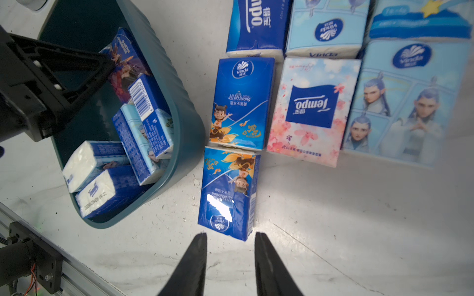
The estimated depth of the box at 231,165 from the camera is 148 millimetres.
